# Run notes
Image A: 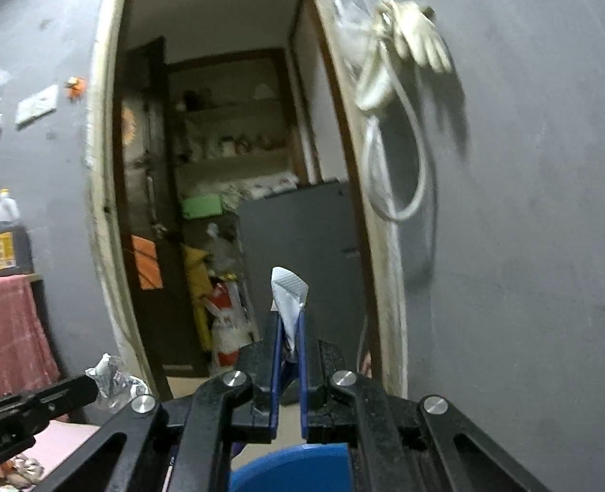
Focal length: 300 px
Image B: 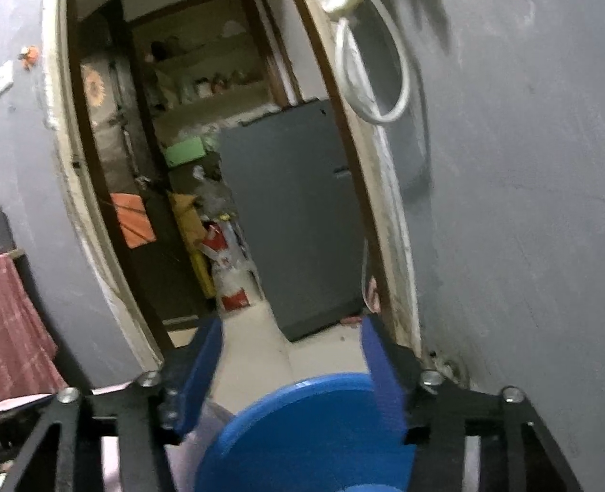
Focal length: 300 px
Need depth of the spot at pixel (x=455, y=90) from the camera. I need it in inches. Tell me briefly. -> Maybe 18.0 inches.
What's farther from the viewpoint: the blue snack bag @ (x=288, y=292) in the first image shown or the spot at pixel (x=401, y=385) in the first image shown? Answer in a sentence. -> The spot at pixel (x=401, y=385) in the first image shown is more distant.
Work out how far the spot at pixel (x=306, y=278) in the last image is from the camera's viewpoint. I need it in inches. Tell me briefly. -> Roughly 43.3 inches.
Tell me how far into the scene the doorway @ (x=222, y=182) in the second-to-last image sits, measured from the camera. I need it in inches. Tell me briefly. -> Somewhere near 75.2 inches.
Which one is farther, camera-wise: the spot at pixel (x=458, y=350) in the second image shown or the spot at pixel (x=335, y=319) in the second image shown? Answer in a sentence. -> I think the spot at pixel (x=335, y=319) in the second image shown.
